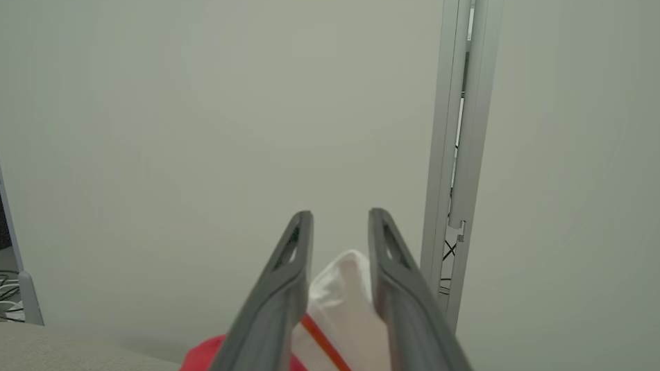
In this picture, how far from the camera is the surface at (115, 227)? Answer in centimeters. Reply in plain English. 70.5 cm.
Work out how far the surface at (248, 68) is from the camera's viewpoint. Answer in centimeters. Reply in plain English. It's roughly 52.7 cm from the lens.
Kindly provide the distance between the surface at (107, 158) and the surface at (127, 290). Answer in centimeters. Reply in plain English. It's about 28.5 cm.
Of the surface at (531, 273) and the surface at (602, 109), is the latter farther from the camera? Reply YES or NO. NO.
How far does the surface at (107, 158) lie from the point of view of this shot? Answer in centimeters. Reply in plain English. Its depth is about 66.2 cm.
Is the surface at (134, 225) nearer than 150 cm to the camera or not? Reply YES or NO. YES.
